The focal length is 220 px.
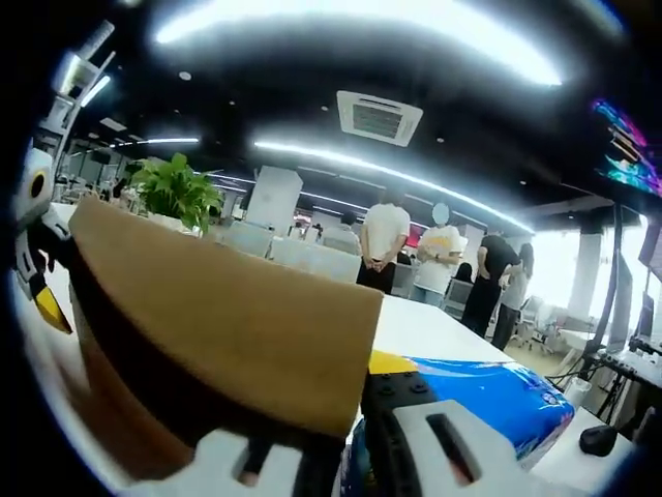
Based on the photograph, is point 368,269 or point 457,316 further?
point 457,316

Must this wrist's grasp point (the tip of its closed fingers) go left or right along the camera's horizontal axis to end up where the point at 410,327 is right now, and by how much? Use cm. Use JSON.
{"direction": "right", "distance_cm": 17.6}

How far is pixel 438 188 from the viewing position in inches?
156.02

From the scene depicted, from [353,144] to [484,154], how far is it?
2.03m

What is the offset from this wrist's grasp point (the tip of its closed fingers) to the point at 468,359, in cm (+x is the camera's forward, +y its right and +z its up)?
(29.3, 27.8, -20.4)

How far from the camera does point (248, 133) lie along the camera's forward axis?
3267mm

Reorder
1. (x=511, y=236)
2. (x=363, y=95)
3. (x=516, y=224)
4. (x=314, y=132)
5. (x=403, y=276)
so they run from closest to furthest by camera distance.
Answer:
1. (x=363, y=95)
2. (x=403, y=276)
3. (x=314, y=132)
4. (x=516, y=224)
5. (x=511, y=236)

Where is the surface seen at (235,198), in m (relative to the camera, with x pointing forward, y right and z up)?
(4.905, -2.869, 1.367)

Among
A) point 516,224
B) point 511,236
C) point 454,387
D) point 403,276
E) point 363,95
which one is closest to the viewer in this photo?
point 454,387

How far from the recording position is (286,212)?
5247 mm

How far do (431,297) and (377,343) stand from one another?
6.324 feet

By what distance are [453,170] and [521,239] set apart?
3052 millimetres

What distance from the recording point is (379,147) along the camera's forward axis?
3.12 m

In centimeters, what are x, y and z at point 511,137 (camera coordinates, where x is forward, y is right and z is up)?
(177.3, 194.9, 136.8)

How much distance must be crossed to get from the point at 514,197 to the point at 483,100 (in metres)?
2.42

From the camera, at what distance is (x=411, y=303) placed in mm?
1005

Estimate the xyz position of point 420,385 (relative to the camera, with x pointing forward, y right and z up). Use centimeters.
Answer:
(7.2, 2.9, -5.4)

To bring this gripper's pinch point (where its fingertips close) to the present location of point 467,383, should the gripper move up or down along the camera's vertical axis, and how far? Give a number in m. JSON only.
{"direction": "down", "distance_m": 0.030}

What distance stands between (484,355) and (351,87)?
2.55 metres

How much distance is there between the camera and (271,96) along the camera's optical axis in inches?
87.00

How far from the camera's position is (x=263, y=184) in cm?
501.8

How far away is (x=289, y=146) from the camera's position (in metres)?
3.66

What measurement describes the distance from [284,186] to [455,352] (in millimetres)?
5421

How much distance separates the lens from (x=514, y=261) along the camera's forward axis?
6.027ft

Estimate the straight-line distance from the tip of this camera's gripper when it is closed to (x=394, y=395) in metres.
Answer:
0.06

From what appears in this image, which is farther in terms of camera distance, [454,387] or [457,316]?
[457,316]

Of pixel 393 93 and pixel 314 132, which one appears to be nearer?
pixel 393 93
